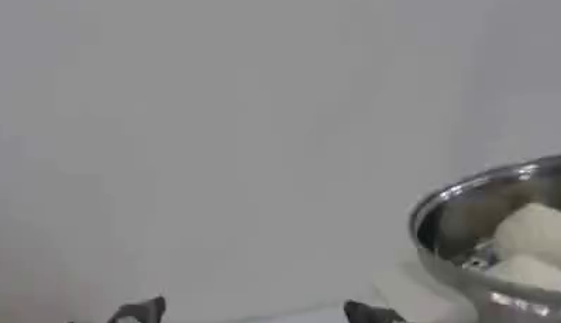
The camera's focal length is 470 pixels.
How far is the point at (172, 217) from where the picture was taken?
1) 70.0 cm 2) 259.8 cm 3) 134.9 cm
1

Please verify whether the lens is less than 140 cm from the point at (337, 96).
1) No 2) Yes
2

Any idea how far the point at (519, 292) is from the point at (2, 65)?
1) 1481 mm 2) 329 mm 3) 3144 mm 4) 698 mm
4

